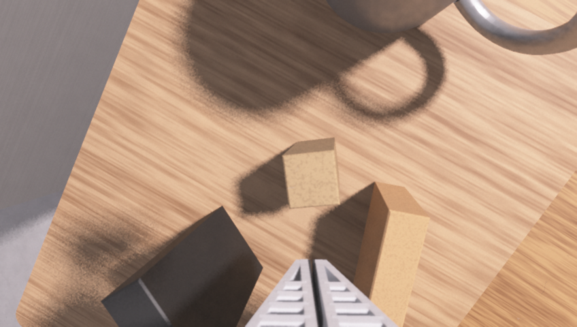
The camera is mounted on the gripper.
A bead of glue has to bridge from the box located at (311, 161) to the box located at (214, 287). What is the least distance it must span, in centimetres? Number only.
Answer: 5.5
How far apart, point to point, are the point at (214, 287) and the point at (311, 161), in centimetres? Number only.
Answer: 8.1
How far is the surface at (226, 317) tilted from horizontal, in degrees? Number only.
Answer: 90
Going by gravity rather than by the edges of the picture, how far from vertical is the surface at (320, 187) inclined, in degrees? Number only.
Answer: 90
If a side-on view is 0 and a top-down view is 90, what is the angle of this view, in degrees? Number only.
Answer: 78
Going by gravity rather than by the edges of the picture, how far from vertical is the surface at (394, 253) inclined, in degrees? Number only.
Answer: 90
